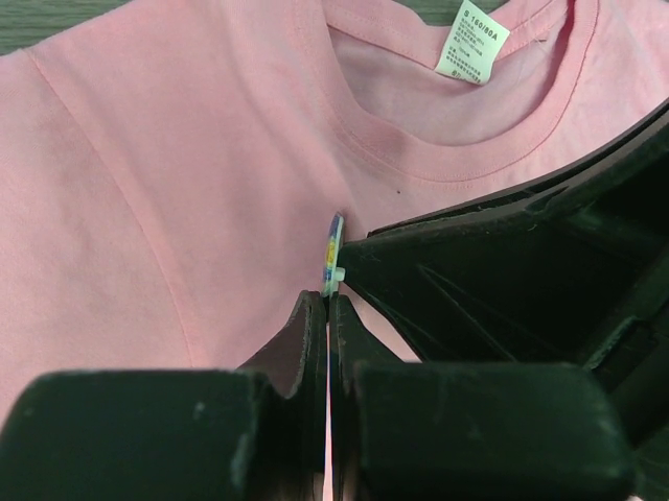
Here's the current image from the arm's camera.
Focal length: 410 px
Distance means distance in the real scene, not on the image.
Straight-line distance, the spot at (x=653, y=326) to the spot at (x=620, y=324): 5 millimeters.
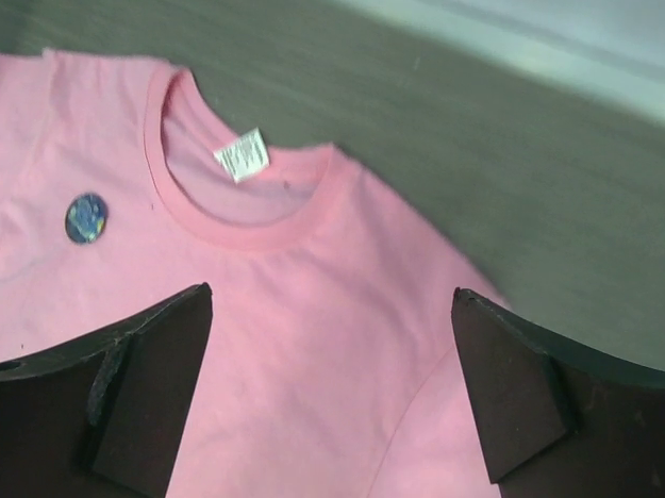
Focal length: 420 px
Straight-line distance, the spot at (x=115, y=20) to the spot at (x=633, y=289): 471 millimeters.
